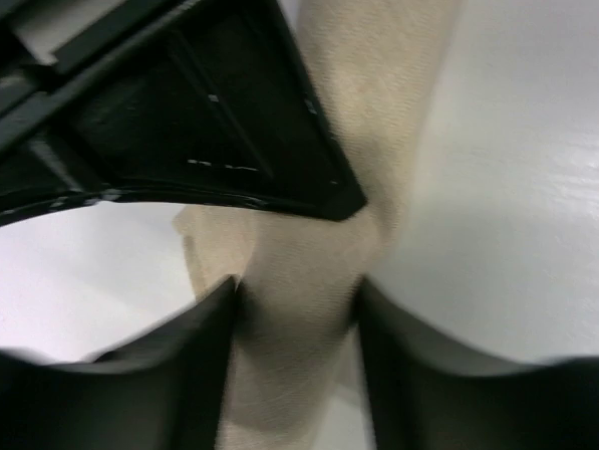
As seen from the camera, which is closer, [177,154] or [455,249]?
[177,154]

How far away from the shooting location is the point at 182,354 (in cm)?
7.8

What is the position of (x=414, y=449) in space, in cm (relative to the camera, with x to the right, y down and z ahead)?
(2.0, 4.0, 6.8)

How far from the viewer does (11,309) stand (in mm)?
324

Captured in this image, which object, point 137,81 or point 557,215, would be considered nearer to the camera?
point 137,81

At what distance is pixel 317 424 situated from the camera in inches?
6.06

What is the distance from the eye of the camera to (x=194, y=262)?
20.2 cm

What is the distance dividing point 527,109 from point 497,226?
38 millimetres

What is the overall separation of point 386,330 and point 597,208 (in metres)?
0.07

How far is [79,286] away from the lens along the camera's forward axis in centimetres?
26.4

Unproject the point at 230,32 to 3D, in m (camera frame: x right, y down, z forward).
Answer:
(-0.016, -0.044, 0.090)

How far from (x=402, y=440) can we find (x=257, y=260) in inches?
3.07

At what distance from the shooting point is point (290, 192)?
119mm

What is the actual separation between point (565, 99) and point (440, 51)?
0.04 m

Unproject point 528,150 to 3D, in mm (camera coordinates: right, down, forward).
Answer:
(72, -23, 123)

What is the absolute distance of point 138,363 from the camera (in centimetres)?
7.0

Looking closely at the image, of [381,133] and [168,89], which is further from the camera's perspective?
[381,133]

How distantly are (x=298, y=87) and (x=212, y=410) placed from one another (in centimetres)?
8.6

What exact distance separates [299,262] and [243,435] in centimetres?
6.8

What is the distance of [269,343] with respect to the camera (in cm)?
13.4

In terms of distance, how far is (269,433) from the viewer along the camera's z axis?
140 mm
